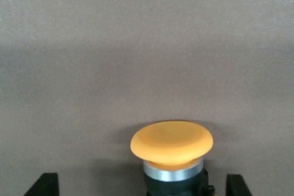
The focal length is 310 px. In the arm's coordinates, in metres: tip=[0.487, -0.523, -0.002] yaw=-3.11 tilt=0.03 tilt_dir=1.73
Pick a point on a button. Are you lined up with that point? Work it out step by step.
Button: at (173, 182)
Where the gripper would land: (141, 194)
Error right in the image ≈ 0.017 m
Error up in the image ≈ 0.016 m
Image right, in the arm's axes = (cos(yaw), sin(yaw)) = (cos(-3.11), sin(-3.11)) = (-1.000, -0.032)
Image up, in the arm's axes = (-sin(yaw), cos(yaw)) = (0.032, -1.000)
Move = error right * image right + error up * image up = 0.017 * (-1.000, -0.032) + 0.016 * (0.032, -1.000) = (-0.016, -0.017) m
Goal = tip + move = (0.487, -0.523) + (-0.016, -0.017) = (0.471, -0.540) m
Distance to move = sqrt((-0.016)^2 + (-0.017)^2) = 0.023 m
Lined up (within 0.02 m)? 0.023 >= 0.02, so no
